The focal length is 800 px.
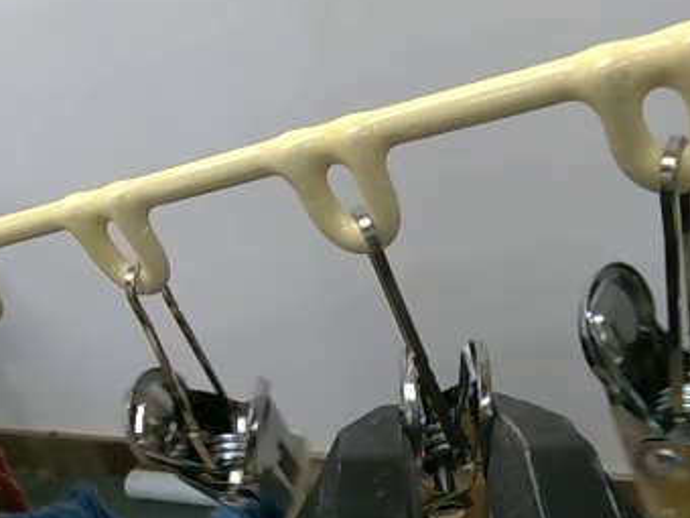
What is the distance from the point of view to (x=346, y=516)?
7.1 centimetres

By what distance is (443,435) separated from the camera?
108 millimetres

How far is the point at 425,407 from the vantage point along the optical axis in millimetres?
108

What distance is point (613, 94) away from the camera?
0.115 meters

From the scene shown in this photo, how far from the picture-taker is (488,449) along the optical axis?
10.0 centimetres

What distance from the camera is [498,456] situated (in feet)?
0.305
